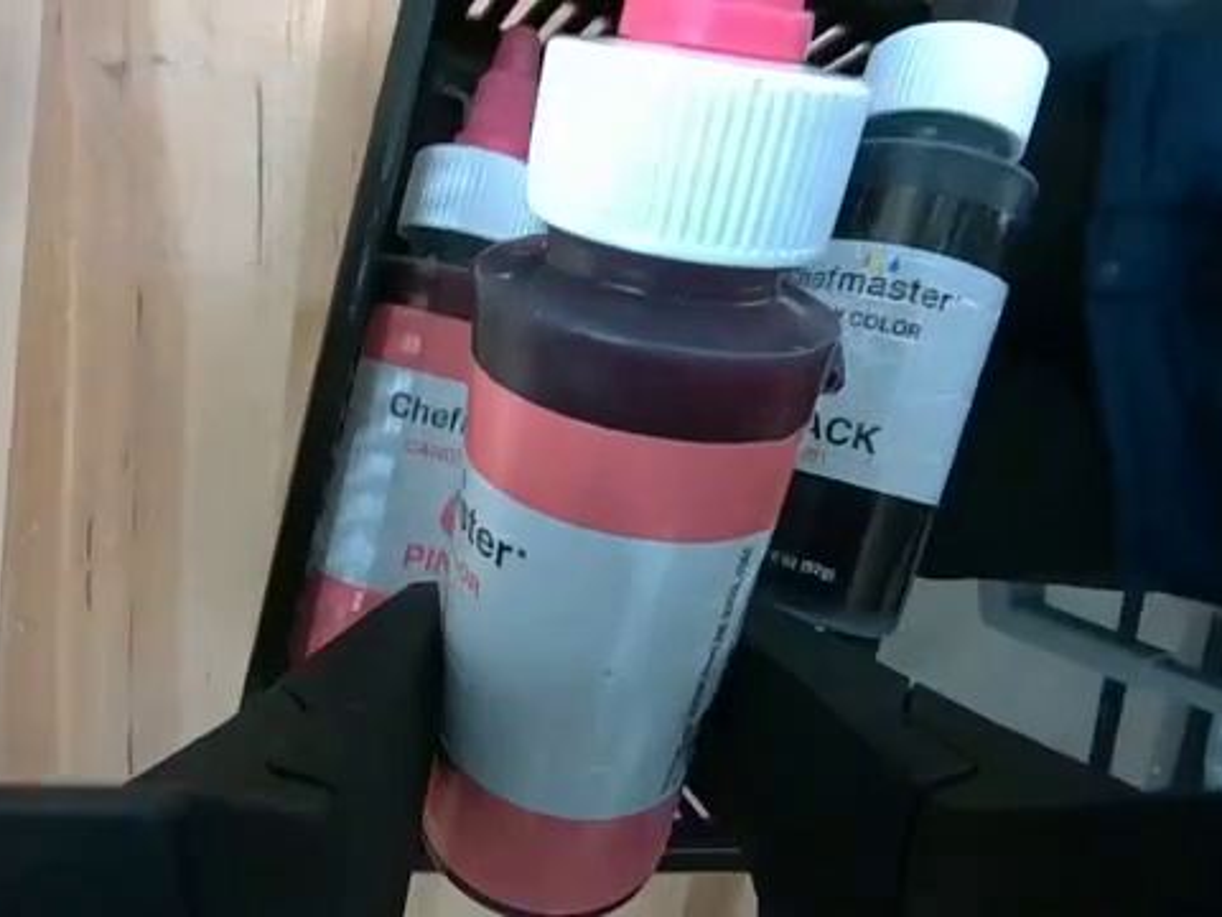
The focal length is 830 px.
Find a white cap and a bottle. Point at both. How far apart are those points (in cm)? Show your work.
White cap: at (696, 143), depth ≈ 6.0 cm
Bottle: at (655, 345), depth ≈ 6.4 cm
Offset across the image ≈ 1.4 cm
Depth offset = 6.4 - 6.0 = 0.4 cm
Distance = √(offset across the image² + depth offset²) = √(1.4² + 0.4²) = 1.5 cm
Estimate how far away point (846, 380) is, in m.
0.12
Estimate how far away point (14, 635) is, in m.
0.14
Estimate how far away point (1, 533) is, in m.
0.14
